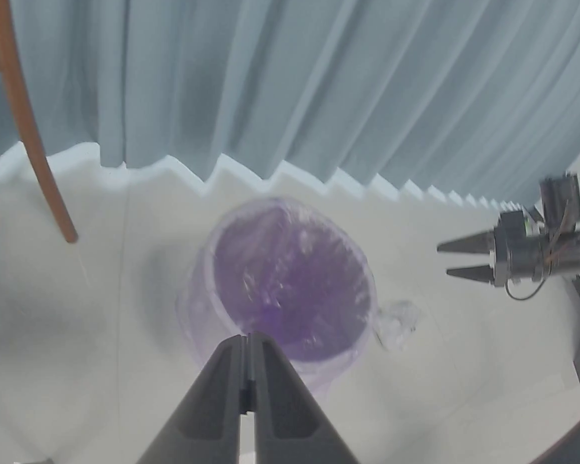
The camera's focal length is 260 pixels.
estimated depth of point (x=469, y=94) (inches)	27.8
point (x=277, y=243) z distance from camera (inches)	15.7
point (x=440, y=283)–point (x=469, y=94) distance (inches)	24.6
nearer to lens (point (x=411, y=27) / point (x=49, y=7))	point (x=49, y=7)
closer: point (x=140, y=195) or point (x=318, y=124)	point (x=140, y=195)
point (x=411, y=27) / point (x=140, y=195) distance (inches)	30.1
